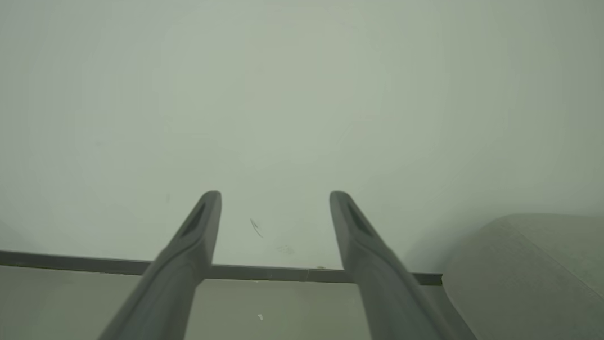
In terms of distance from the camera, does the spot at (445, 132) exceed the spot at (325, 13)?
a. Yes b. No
a
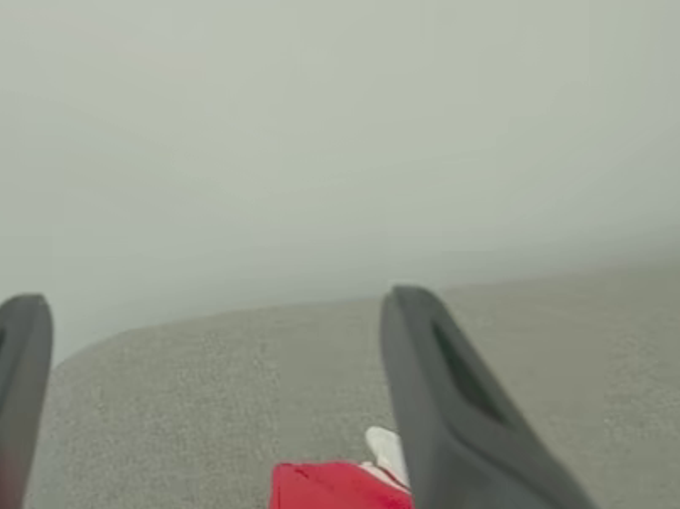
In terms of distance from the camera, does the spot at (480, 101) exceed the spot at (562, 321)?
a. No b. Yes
b
